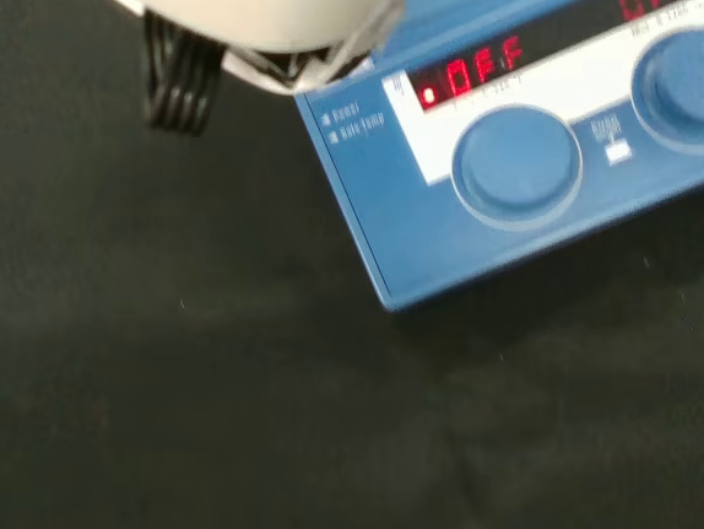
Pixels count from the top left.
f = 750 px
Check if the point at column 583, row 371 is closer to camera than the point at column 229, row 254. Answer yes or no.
yes

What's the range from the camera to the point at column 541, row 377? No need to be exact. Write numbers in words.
twenty-four centimetres

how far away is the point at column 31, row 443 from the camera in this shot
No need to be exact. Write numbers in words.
twenty-seven centimetres

